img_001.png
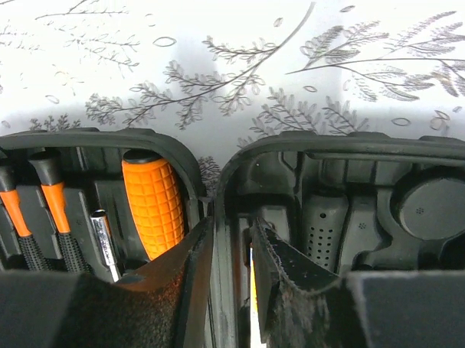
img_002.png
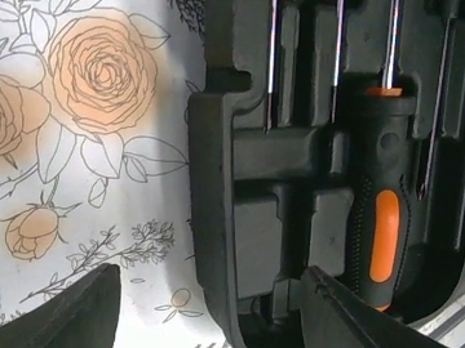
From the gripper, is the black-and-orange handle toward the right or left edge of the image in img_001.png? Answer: left
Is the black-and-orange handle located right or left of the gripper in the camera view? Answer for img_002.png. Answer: right
